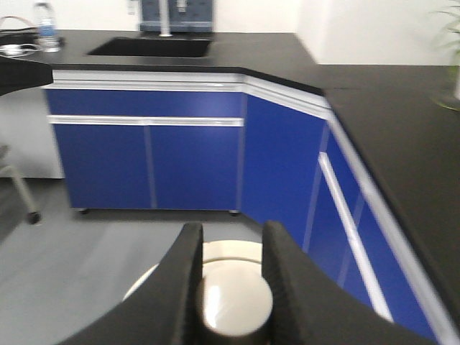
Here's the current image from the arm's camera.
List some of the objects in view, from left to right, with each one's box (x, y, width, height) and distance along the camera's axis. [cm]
clear plastic bottle: [34, 0, 26, 52], 147.0 cm
blue cabinet: [54, 124, 98, 84], 156.2 cm
black sink: [88, 37, 123, 21], 173.4 cm
blue cabinet: [150, 126, 92, 84], 153.7 cm
blue cabinet: [242, 96, 82, 150], 128.4 cm
green potted plant: [434, 0, 26, 111], 124.4 cm

